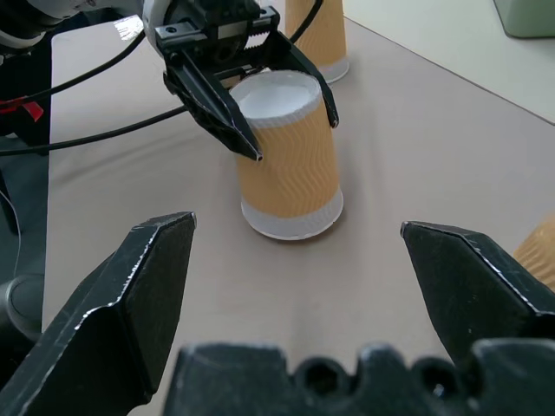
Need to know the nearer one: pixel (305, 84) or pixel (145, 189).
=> pixel (305, 84)
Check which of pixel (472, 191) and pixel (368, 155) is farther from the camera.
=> pixel (368, 155)
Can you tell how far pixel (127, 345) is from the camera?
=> 6cm
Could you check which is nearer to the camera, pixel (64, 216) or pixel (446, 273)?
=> pixel (446, 273)
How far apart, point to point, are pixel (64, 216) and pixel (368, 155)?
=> 26cm
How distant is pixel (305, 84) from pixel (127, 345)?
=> 17cm
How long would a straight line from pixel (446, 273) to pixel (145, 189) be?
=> 26cm
